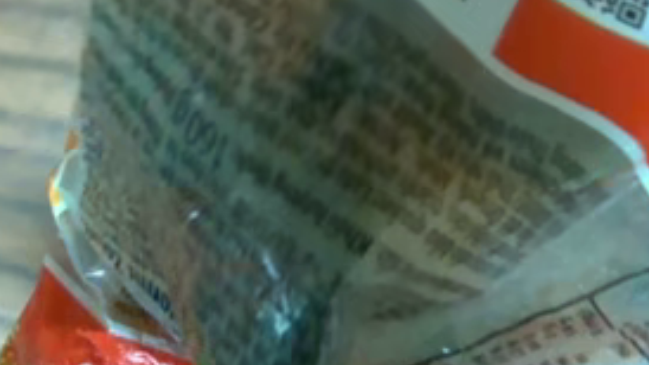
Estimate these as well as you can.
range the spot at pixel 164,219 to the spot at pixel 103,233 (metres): 0.01
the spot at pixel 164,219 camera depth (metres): 0.10
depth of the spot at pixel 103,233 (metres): 0.11
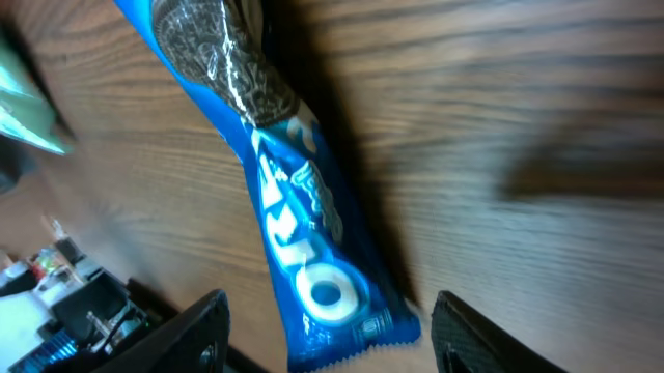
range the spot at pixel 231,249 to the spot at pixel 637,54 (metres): 0.24
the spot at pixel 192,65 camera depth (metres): 0.10
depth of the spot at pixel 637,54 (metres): 0.07
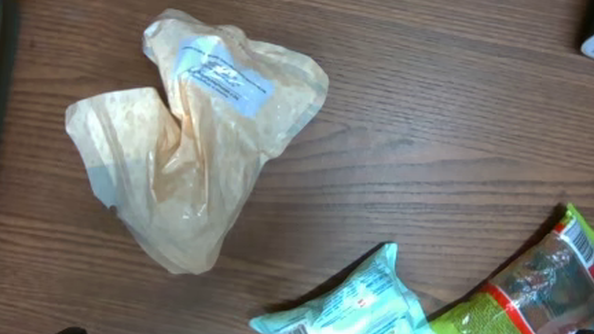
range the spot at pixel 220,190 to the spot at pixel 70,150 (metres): 0.14
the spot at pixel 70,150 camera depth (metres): 0.37
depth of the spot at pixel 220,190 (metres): 0.33
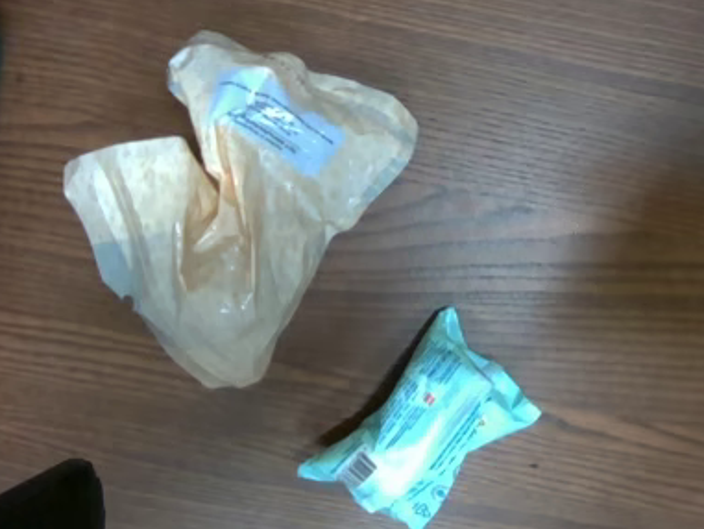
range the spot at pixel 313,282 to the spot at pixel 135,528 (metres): 0.19
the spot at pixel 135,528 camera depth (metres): 0.38
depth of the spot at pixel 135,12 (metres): 0.37
